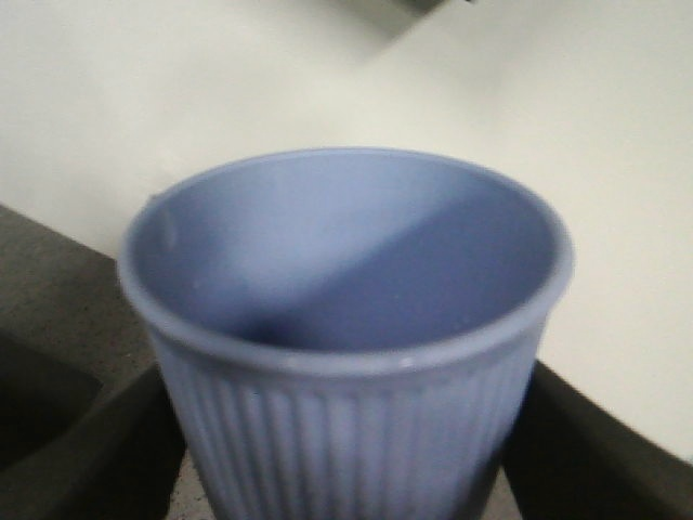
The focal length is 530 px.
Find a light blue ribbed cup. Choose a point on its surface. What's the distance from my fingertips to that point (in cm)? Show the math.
Where the fingertips would meet: at (353, 392), depth: about 11.7 cm
Light blue ribbed cup: at (342, 303), depth: about 14.5 cm
Ahead = object depth - fingertip depth = 14.5 - 11.7 = 2.8 cm
Right of the fingertips: about -0.3 cm
Down from the fingertips: about -1.7 cm
Total distance = sqrt(ahead^2 + right^2 + down^2) = sqrt(2.8^2 + (-0.3)^2 + (-1.7)^2) = 3.3 cm
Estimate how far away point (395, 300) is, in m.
0.142
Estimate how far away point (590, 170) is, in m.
0.370
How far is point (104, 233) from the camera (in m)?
0.432
